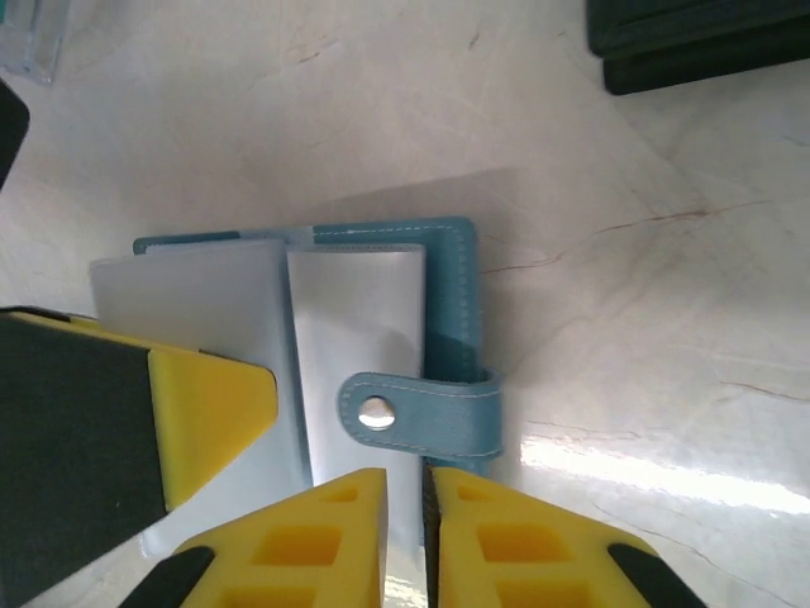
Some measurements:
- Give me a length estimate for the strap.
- approx. 4.4 cm
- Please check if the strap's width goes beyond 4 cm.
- no
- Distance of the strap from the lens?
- approx. 12.9 cm
